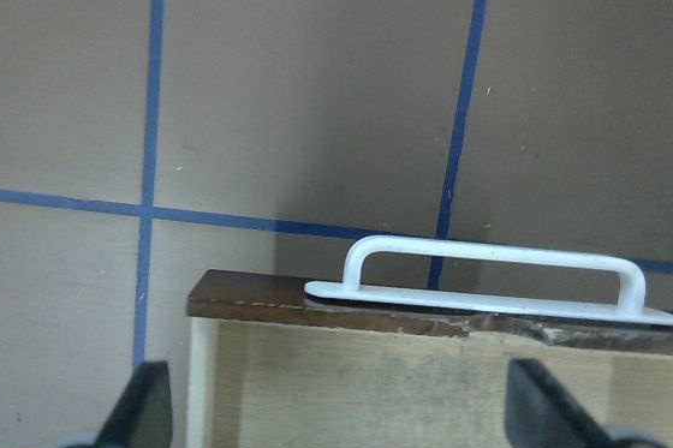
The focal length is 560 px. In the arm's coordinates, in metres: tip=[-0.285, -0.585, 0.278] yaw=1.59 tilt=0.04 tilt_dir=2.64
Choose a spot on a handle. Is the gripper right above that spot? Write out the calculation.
Handle: pixel (631, 296)
Going straight down, the gripper lands at: (313, 214)
Gap right in the image ≈ 0.172 m
Gap up in the image ≈ -0.026 m
Image right, in the arm's axes = (cos(yaw), sin(yaw)) = (cos(1.59), sin(1.59)) = (-0.019, 1.000)
Image up, in the arm's axes = (-sin(yaw), cos(yaw)) = (-1.000, -0.019)
Move = gap right × image right + gap up × image up = 0.172 × (-0.019, 1.000) + (-0.026) × (-1.000, -0.019) = (0.023, 0.172) m
Target = tip + move = (-0.285, -0.585) + (0.023, 0.172) = (-0.262, -0.413) m
Distance to move = √(0.023² + 0.172²) = 0.174 m
Lined up (within 0.02 m)? 0.174 ≥ 0.02, so no
